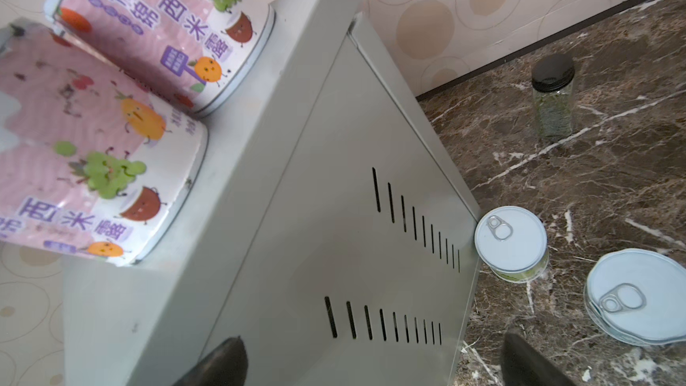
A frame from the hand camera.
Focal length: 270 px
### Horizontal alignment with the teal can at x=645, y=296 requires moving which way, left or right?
Right

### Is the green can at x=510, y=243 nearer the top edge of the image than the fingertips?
Yes

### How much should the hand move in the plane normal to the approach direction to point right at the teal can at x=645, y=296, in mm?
Right by 239 millimetres, down by 87 millimetres

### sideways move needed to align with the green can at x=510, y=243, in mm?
Right by 162 millimetres

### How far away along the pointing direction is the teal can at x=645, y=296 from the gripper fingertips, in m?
0.105 metres

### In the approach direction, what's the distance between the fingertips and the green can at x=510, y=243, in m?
0.189 metres

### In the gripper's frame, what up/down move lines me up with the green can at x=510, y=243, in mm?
Down by 94 millimetres

